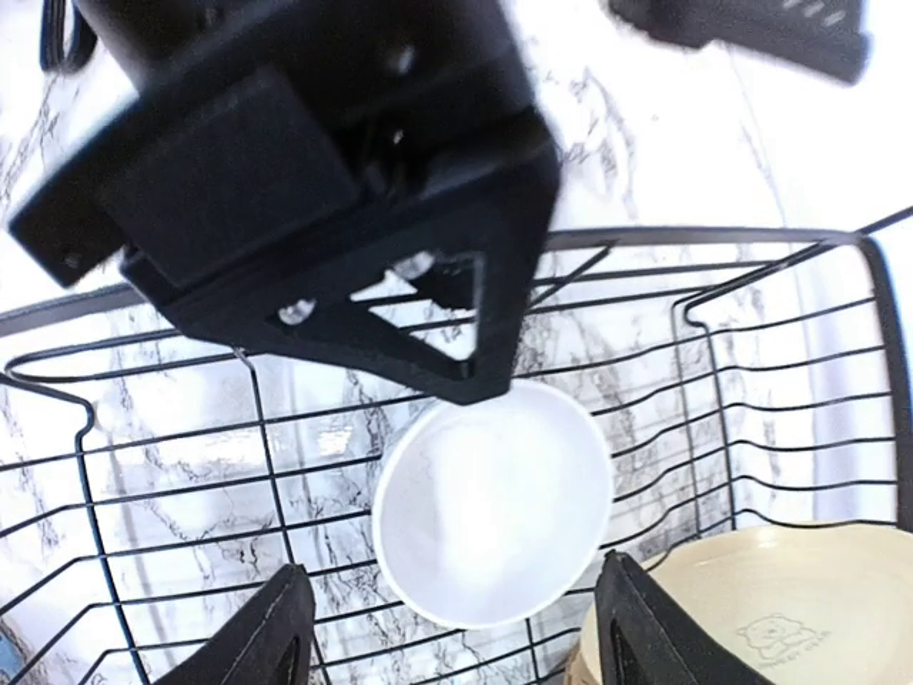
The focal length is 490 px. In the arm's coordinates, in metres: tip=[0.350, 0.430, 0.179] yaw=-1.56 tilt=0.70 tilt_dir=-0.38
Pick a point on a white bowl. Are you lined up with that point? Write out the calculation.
White bowl: at (495, 491)
Spot straight below the gripper: (356, 488)
Offset right in the image ≈ 0.066 m
Offset up in the image ≈ 0.000 m
Image right, in the arm's axes = (cos(yaw), sin(yaw)) = (cos(-1.56), sin(-1.56)) = (0.011, -1.000)
Image up, in the arm's axes = (-sin(yaw), cos(yaw)) = (1.000, 0.011)
Move = offset right × image right + offset up × image up = 0.066 × (0.011, -1.000) + 0.000 × (1.000, 0.011) = (0.001, -0.066) m
New position = tip + move = (0.350, 0.430) + (0.001, -0.066) = (0.351, 0.364) m
Distance to move = √(0.001² + (-0.066)²) = 0.066 m
Lined up (within 0.02 m)? 0.066 ≥ 0.02, so no
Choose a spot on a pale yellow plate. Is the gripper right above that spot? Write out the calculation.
Pale yellow plate: at (809, 605)
Spot straight below the gripper: (356, 488)
Offset right in the image ≈ 0.205 m
Offset up in the image ≈ -0.071 m
Image right, in the arm's axes = (cos(yaw), sin(yaw)) = (cos(-1.56), sin(-1.56)) = (0.011, -1.000)
Image up, in the arm's axes = (-sin(yaw), cos(yaw)) = (1.000, 0.011)
Move = offset right × image right + offset up × image up = 0.205 × (0.011, -1.000) + (-0.071) × (1.000, 0.011) = (-0.069, -0.206) m
New position = tip + move = (0.350, 0.430) + (-0.069, -0.206) = (0.281, 0.224) m
Distance to move = √((-0.069)² + (-0.206)²) = 0.217 m
Lined up (within 0.02 m)? 0.217 ≥ 0.02, so no
